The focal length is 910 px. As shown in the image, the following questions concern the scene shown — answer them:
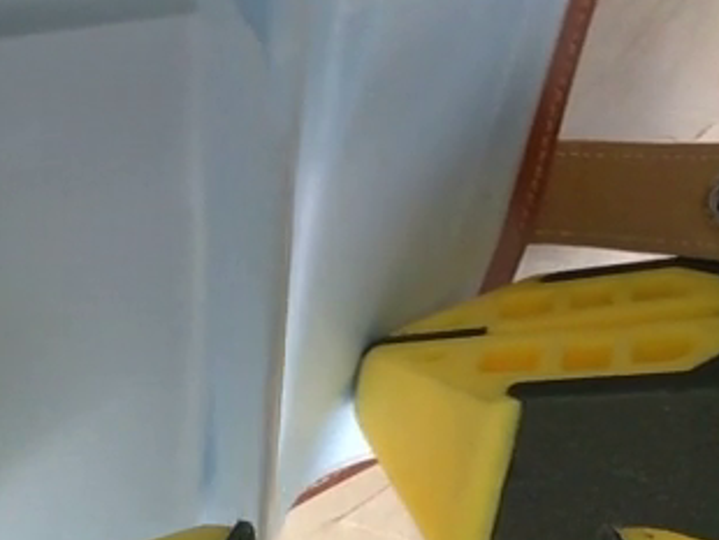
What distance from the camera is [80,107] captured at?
0.345 feet

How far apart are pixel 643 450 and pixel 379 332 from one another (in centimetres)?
5.3

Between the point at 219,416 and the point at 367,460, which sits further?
the point at 367,460

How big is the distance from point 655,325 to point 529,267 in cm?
5.6

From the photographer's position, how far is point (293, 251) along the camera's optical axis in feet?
0.436

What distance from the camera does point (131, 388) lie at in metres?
0.130

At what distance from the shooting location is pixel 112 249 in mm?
117

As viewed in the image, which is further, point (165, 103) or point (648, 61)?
point (648, 61)

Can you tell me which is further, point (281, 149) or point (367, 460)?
point (367, 460)

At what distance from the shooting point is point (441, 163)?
0.490 feet

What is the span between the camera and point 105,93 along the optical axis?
0.107 m

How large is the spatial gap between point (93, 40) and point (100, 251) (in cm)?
2.7

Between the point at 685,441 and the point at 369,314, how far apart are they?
56 millimetres

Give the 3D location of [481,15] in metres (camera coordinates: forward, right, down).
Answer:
(0.137, 0.019, -0.039)

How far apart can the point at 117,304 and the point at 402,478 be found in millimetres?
57

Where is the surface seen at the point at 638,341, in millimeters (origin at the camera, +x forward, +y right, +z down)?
(140, 44, 11)

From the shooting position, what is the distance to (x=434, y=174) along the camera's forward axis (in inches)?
5.90

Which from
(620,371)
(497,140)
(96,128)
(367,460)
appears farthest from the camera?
(367,460)

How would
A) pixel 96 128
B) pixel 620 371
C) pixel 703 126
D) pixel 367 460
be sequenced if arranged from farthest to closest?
pixel 703 126 → pixel 367 460 → pixel 620 371 → pixel 96 128

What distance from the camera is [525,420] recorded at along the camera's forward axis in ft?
0.424

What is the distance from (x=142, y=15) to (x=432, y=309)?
8.6cm

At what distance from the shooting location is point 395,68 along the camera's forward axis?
128mm

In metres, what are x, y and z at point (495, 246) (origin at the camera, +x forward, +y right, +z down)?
(0.178, 0.027, -0.005)
